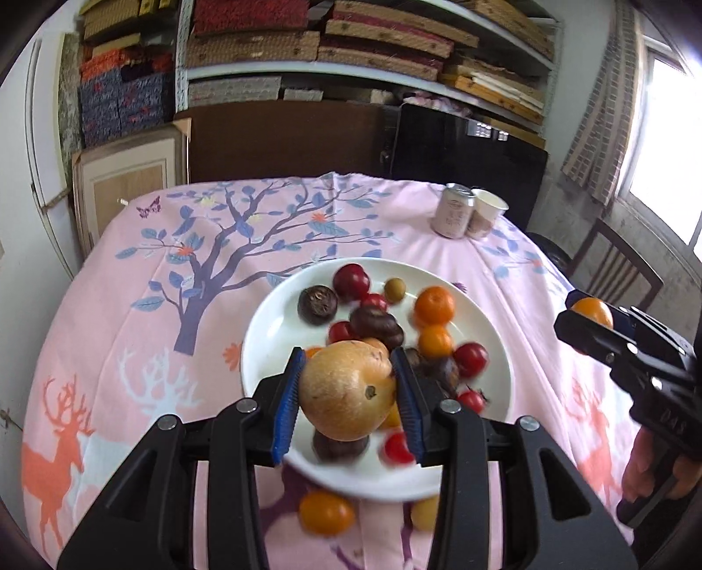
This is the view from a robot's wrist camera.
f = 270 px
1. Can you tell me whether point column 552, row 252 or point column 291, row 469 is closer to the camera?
point column 291, row 469
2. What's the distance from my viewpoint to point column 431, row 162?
about 106.5 cm
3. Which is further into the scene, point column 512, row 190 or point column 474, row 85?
point column 512, row 190
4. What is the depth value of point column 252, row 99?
about 86.1 cm
